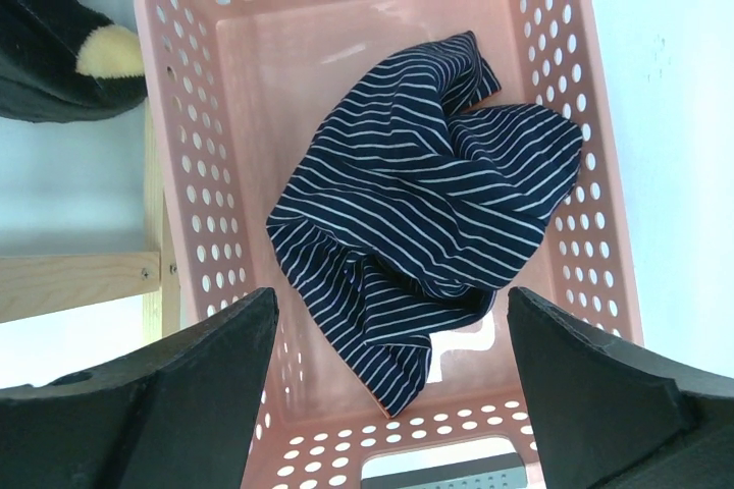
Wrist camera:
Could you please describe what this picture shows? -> A dark navy fabric item with white stripes lies crumpled in a pink perforated plastic basket, with two dark gripper fingers in the foreground and part of a wooden frame and a dark plush-looking item at the left.
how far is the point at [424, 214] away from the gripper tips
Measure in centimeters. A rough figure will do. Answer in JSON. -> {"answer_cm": 6}
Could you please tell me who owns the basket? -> I can't tell who owns the basket from the photo.
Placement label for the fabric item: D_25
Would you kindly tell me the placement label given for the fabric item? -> D_25
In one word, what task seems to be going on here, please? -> Laundry
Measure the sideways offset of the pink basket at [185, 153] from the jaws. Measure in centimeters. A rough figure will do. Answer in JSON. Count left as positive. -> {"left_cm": 10}
